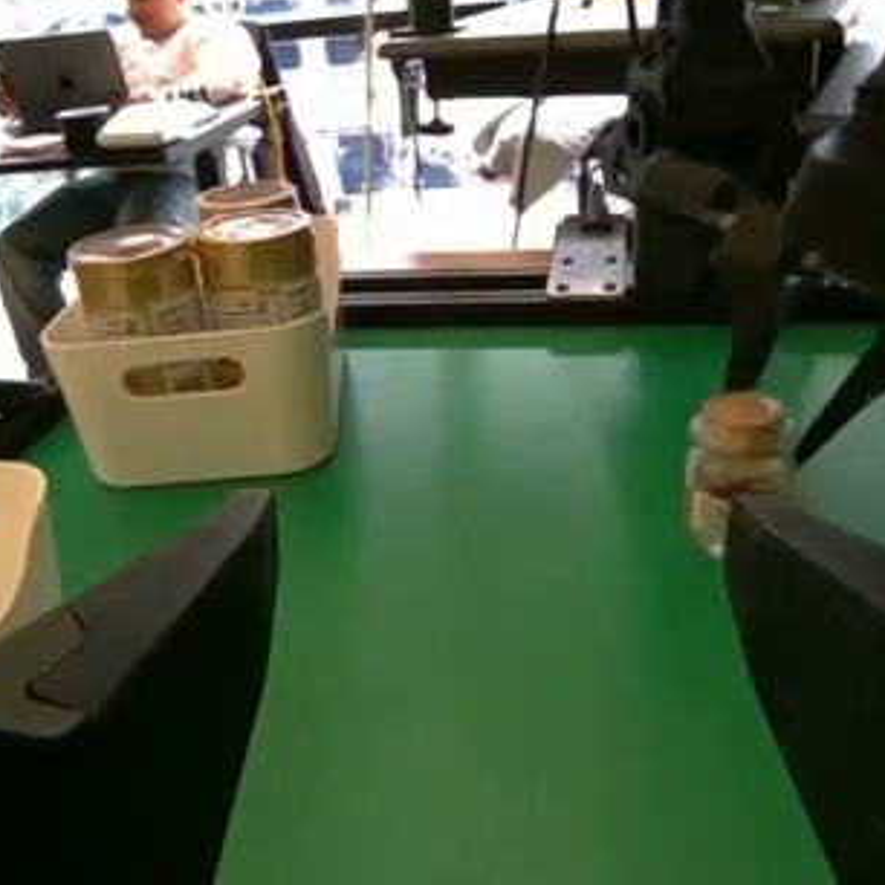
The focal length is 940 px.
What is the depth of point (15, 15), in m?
3.22
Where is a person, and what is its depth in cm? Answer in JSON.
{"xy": [154, 21], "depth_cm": 254.3}
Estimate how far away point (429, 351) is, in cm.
59.0
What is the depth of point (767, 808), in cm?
26.7
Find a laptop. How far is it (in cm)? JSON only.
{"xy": [53, 79], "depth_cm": 216.8}
